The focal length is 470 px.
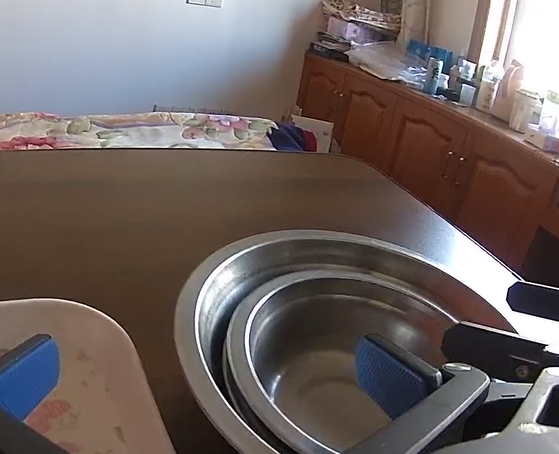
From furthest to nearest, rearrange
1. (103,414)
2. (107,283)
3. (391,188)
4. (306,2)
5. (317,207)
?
(306,2), (391,188), (317,207), (107,283), (103,414)

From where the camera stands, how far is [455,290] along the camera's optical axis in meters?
0.23

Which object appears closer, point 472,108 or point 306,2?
point 472,108

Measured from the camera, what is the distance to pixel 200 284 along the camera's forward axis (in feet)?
0.62

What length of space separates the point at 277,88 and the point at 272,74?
0.09 metres

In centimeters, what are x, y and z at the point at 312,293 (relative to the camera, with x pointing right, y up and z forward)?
(1.7, -3.3, 22.7)

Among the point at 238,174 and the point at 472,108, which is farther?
the point at 472,108

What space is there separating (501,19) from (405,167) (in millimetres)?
885

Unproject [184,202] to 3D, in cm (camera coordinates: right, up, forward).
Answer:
(-8.2, 2.1, 39.6)

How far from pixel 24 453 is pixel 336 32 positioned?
2.37 metres

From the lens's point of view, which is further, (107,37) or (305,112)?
(305,112)

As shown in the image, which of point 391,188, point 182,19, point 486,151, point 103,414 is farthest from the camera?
point 182,19

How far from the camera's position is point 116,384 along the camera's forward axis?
0.19 m

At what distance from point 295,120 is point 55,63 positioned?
1202 mm

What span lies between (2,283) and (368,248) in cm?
21.5

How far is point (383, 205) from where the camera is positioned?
1.612 feet

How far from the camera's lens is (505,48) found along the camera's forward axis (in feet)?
6.06

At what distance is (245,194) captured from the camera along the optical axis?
43.7 centimetres

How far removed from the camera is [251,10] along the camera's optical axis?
214.6 centimetres

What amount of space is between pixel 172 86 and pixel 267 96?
523 mm

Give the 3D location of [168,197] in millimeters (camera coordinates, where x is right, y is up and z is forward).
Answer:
(-96, 26, 396)

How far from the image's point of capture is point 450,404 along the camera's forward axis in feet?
0.27

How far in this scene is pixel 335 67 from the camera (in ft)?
7.11
